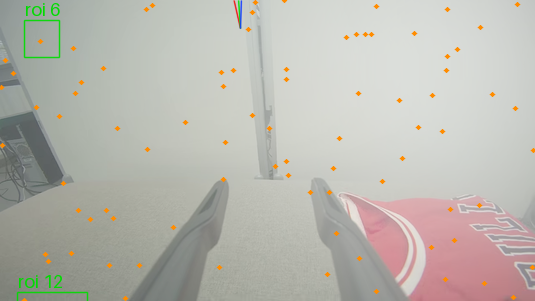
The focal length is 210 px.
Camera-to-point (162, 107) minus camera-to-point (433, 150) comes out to 12.5cm.
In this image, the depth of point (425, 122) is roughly 62.8cm.
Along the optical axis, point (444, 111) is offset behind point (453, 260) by 40.0cm.
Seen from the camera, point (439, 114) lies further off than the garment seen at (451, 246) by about 39.5cm.
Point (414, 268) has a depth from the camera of 21.2cm.
